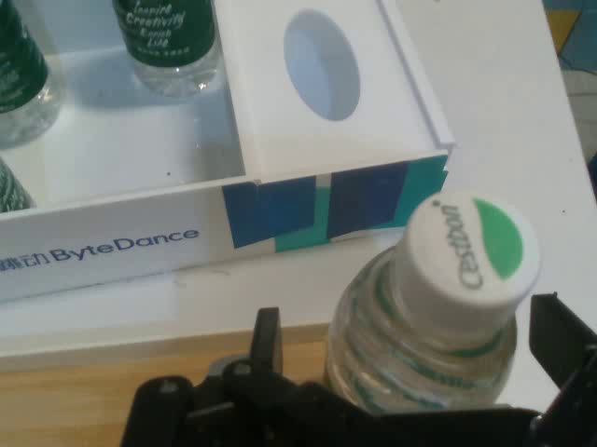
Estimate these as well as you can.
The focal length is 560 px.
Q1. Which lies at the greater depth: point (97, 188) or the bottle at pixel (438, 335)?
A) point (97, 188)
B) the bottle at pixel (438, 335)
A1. A)

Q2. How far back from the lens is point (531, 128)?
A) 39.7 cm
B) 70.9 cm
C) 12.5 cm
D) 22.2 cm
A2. A)

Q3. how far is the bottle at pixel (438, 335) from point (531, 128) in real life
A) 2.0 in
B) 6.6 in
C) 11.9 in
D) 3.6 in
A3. C)

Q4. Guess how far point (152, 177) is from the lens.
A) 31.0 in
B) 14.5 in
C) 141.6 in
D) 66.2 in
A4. B)

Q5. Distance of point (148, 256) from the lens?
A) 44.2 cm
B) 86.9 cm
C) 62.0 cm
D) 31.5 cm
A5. D)

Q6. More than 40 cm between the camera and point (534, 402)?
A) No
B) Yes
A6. A)

